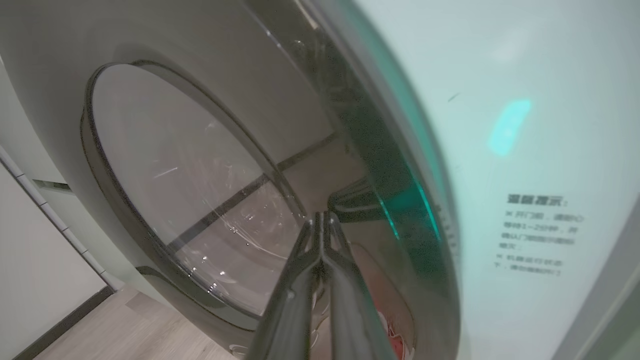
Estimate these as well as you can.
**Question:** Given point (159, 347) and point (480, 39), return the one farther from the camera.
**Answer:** Point (159, 347) is more distant.

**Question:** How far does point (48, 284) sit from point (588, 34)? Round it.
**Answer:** Estimated: 71in.

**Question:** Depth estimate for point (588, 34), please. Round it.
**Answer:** It's 3in away.

